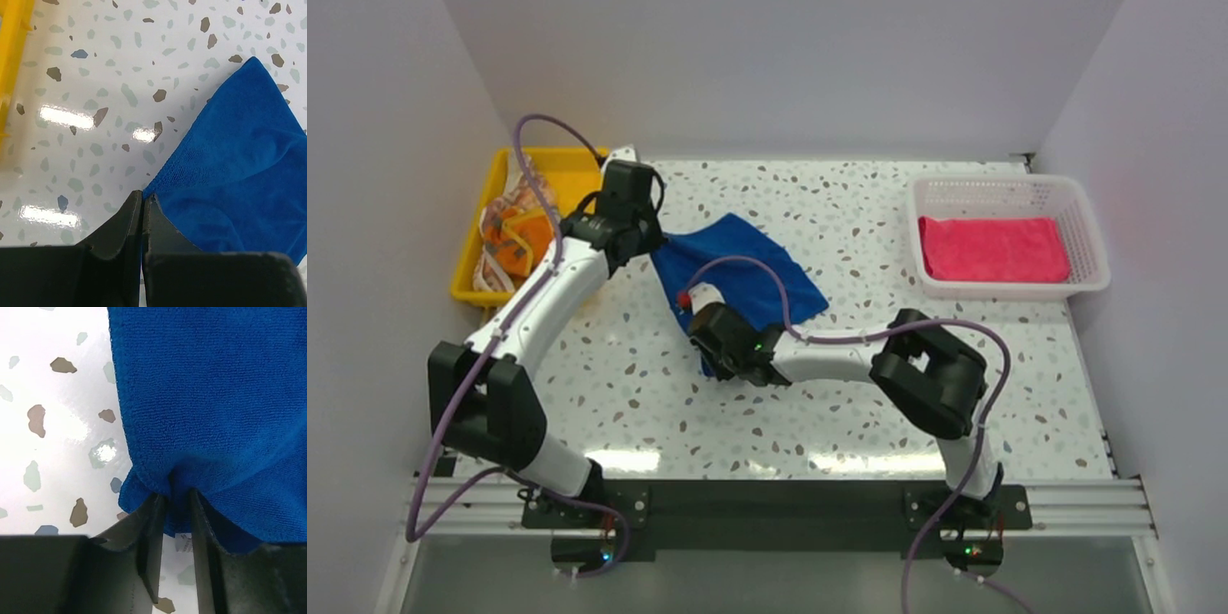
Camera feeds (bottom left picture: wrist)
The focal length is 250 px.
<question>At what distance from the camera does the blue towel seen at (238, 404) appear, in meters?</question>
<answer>It's about 0.111 meters away.</answer>
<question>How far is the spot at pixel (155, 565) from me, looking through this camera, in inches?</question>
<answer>Approximately 4.8 inches.</answer>
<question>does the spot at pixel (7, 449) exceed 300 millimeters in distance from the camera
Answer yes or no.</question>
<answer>No.</answer>
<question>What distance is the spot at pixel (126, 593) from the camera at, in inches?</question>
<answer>The spot at pixel (126, 593) sits about 2.5 inches away.</answer>
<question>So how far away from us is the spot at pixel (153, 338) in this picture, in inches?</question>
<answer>Its depth is about 4.1 inches.</answer>
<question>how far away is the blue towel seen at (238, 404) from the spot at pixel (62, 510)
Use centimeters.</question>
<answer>That's roughly 12.5 centimeters.</answer>
